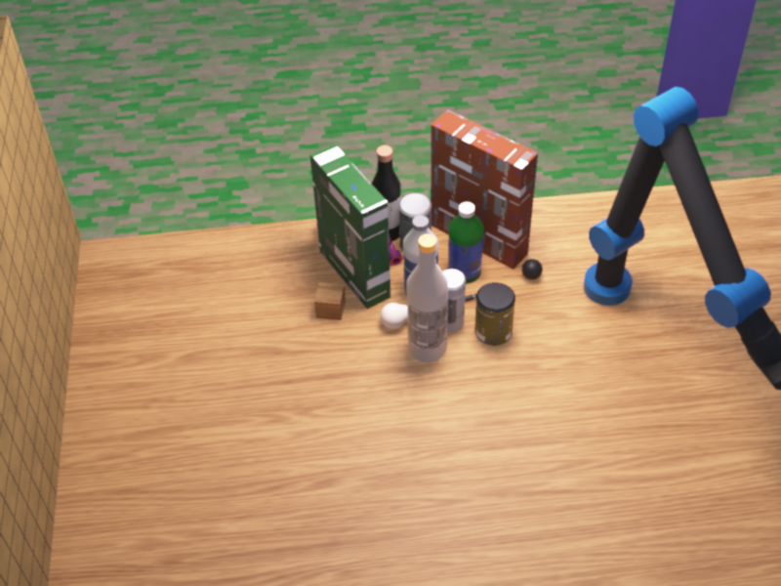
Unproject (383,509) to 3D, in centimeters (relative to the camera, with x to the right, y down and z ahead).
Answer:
(-1.3, 37.7, 201.1)

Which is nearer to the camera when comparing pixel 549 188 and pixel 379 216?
pixel 379 216

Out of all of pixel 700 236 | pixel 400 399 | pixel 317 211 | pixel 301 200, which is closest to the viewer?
pixel 700 236

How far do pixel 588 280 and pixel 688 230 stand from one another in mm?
288

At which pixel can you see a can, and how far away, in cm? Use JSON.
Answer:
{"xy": [494, 313], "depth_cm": 216.2}

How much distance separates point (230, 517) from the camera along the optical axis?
2008 millimetres

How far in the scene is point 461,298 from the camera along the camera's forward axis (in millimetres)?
2191

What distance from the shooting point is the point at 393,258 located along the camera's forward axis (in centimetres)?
236.0

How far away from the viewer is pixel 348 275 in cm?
232.0

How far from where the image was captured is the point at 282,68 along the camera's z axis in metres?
4.286

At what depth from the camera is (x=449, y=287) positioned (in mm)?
2163

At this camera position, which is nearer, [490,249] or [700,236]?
[700,236]

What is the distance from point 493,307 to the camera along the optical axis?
85.02 inches

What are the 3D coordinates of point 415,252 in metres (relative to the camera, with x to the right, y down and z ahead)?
(0.048, -0.078, 2.211)

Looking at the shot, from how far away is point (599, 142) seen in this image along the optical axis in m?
3.983

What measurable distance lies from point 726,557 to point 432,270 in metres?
0.698

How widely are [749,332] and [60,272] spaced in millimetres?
1280

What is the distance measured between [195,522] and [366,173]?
2.085 m

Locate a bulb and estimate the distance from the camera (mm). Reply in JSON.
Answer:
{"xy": [393, 315], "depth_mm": 2236}
